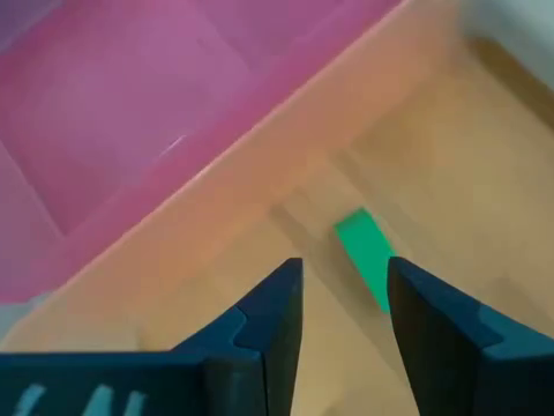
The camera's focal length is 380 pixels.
| side shift to align with the green eraser seen at (x=364, y=254) | 0.014 metres right |
| the green eraser seen at (x=364, y=254) approach depth from fingertips | 0.065 metres |
